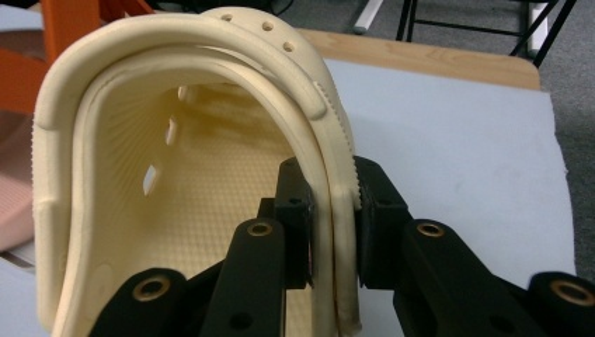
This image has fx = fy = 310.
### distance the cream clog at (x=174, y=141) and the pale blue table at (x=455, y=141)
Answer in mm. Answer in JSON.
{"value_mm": 226}

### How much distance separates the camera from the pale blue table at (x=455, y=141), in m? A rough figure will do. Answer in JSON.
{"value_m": 0.26}

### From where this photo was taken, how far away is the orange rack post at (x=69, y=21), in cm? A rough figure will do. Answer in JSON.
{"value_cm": 18}

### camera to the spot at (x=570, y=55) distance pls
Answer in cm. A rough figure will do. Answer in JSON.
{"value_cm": 127}

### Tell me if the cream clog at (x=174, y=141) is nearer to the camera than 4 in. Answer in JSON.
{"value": false}

